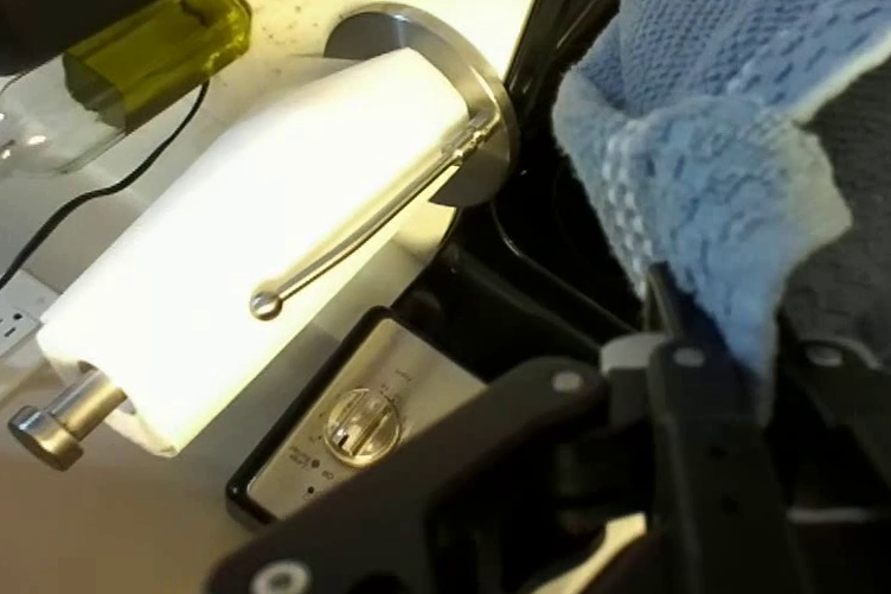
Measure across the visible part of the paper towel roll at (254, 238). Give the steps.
Actual span ~ 28.3 cm
Endpoints: (112, 381), (429, 64)
Apparent span = sqrt((429 - 112)**2 + (381 - 64)**2) = 448 px
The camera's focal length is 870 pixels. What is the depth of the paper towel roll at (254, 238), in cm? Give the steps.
Distance from the camera = focal length * actual span / apparent span = 870 * 28.3 / 448 = 55.0 cm
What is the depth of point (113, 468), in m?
0.622
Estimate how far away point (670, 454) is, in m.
0.100
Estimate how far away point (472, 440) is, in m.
0.108
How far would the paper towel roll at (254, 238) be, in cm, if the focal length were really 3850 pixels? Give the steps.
Distance from the camera = focal length * actual span / apparent span = 3850 * 28.3 / 448 = 243.2 cm
